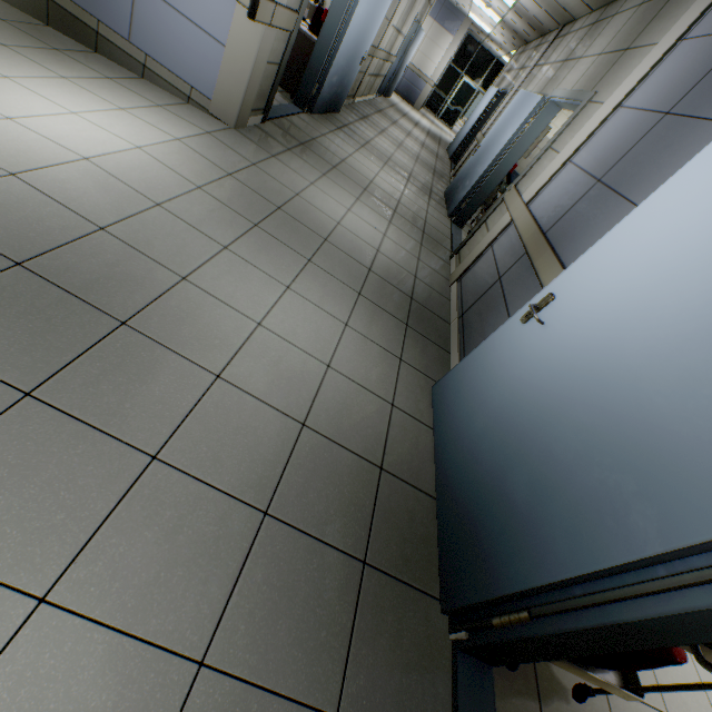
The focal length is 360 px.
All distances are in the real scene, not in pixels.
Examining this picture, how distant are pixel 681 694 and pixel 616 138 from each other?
12.2ft

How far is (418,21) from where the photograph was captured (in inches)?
408

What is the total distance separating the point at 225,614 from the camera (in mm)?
1219

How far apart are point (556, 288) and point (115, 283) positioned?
2345 millimetres

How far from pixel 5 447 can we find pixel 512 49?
56.0 feet

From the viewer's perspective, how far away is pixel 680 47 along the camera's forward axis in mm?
2660

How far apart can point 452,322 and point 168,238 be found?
101 inches

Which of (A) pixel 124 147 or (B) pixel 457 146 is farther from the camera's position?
(B) pixel 457 146

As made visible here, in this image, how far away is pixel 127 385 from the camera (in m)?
1.53

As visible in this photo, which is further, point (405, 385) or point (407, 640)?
point (405, 385)

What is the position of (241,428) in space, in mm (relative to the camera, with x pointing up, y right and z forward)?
(-345, -540, 1686)

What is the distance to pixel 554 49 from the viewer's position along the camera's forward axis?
21.6 ft

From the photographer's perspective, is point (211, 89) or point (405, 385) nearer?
point (405, 385)

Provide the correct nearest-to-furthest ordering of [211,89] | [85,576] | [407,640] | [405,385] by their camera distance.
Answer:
1. [85,576]
2. [407,640]
3. [405,385]
4. [211,89]

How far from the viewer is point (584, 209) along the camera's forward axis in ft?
8.50

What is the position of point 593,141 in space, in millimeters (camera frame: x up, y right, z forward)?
(1847, 2048, 3070)

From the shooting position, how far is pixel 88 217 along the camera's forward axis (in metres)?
2.00

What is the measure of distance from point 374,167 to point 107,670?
6386 mm

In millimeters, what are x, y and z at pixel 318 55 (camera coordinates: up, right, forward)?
(4382, -543, 5184)

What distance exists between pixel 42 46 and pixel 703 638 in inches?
226

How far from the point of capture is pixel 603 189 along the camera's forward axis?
2516 millimetres

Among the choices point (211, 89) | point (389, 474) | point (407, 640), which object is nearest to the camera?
point (407, 640)

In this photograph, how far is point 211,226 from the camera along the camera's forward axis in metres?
2.55
